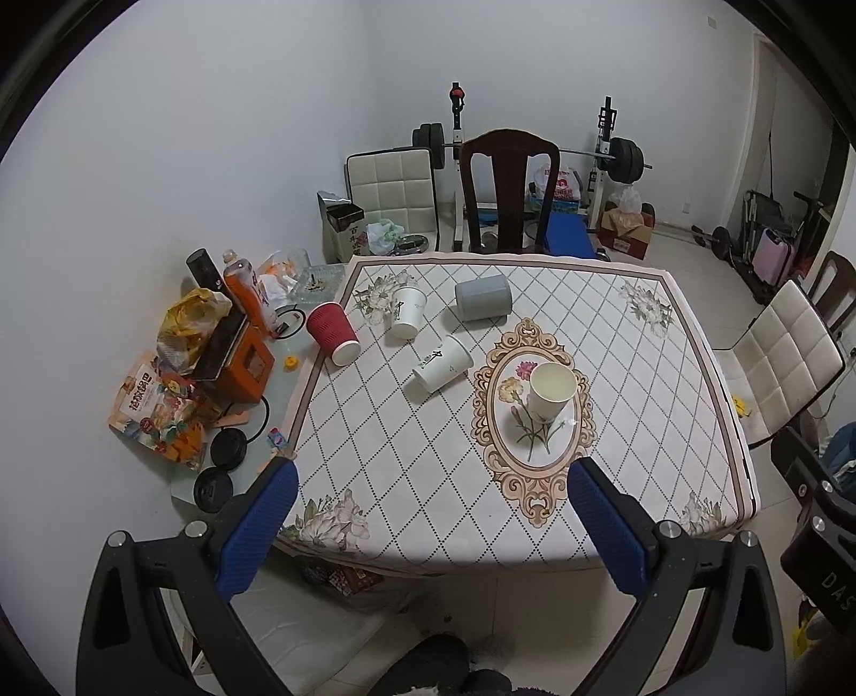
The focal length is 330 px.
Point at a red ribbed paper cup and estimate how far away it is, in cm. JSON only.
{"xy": [333, 333], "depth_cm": 59.7}
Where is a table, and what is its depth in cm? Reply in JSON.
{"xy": [696, 429], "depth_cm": 46.4}
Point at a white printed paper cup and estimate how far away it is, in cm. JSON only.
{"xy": [442, 364], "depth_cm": 54.3}
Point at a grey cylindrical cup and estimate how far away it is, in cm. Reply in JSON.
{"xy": [483, 297], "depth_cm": 61.7}
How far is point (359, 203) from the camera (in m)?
1.407
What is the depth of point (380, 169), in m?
1.297
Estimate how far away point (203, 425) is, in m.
0.544
